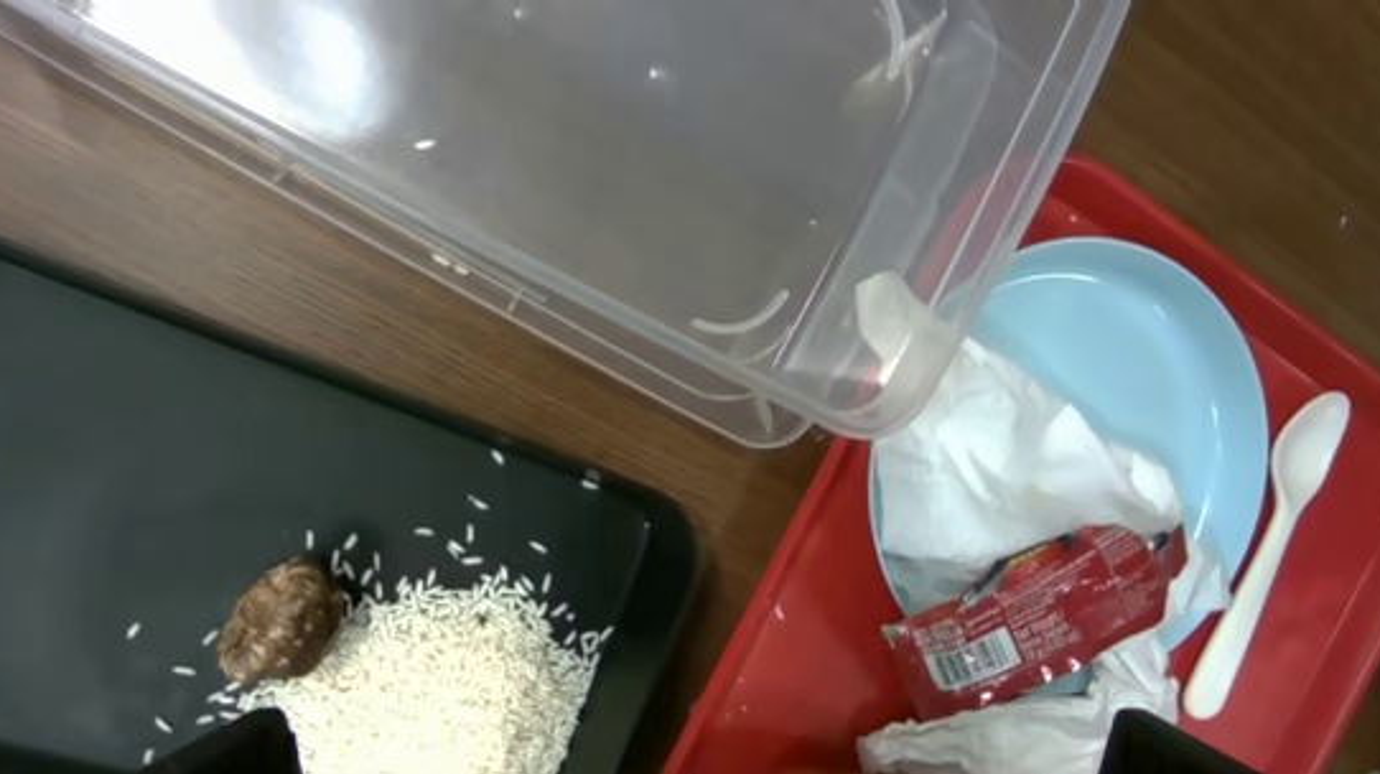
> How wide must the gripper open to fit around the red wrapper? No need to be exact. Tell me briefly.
About 50 millimeters across.
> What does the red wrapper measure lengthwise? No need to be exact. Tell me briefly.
About 122 millimeters.
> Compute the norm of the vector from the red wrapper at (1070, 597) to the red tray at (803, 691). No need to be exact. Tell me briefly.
Just about 110 millimeters.
